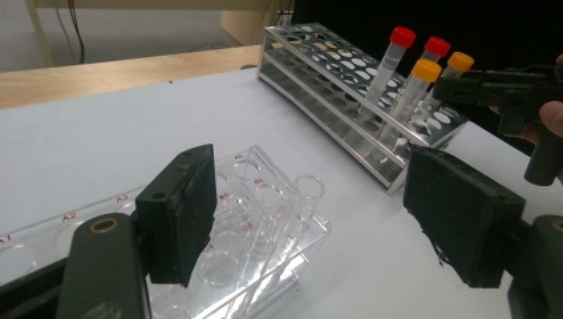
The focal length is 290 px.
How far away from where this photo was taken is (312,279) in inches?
8.61

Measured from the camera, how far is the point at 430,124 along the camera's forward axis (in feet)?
0.93

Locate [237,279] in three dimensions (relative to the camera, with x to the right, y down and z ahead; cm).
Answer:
(-2.1, 5.8, 13.8)

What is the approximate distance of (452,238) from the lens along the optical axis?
78 mm

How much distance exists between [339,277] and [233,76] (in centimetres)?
29.7

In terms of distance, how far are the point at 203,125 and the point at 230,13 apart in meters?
2.16

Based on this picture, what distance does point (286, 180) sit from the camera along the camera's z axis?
0.19 metres

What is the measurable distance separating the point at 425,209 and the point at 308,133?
0.26 metres

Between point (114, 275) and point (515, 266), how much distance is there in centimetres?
8.3

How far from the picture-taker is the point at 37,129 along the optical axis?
259 millimetres

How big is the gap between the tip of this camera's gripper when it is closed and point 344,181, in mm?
200

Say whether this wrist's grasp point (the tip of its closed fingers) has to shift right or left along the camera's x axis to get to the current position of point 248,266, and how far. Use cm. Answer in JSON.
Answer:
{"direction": "left", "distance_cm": 2.6}

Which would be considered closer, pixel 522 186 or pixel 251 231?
pixel 251 231

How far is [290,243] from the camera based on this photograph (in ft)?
0.52

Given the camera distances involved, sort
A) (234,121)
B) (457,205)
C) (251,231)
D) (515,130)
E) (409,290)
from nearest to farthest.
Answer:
(457,205) → (251,231) → (409,290) → (515,130) → (234,121)

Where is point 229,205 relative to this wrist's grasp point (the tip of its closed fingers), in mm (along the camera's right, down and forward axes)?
(-39, 19, 51)

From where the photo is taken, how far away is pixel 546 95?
238mm

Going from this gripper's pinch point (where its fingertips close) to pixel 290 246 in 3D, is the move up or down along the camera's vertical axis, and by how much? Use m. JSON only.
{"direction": "down", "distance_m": 0.040}

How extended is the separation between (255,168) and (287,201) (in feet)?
0.11

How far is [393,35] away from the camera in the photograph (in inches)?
10.67

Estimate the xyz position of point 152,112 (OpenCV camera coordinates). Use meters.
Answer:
(-0.140, -0.051, 0.312)

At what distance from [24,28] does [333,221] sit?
85.29 inches

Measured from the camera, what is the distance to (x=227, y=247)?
0.15m

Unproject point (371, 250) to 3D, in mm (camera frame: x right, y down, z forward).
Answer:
(78, 79, 250)

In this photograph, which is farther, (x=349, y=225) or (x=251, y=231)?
(x=349, y=225)

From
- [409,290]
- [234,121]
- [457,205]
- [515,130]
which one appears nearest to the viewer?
[457,205]

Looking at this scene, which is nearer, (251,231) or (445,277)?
(251,231)
